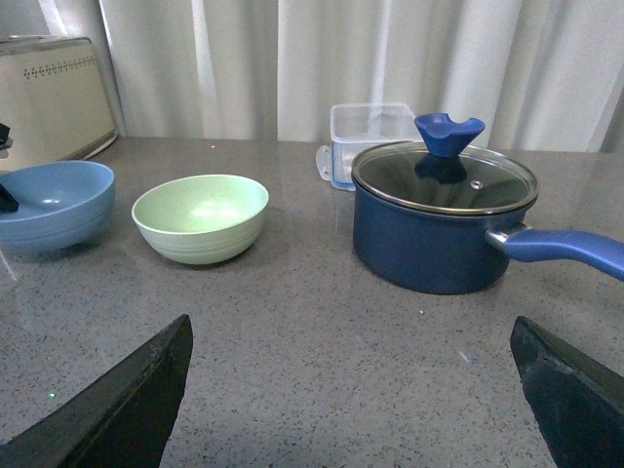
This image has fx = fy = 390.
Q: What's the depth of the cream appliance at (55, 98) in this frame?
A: 56.9 cm
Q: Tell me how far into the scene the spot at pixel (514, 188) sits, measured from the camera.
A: 32.6 cm
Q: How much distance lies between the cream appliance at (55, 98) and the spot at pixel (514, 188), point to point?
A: 62.5 cm
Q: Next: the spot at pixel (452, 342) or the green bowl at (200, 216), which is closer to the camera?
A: The spot at pixel (452, 342)
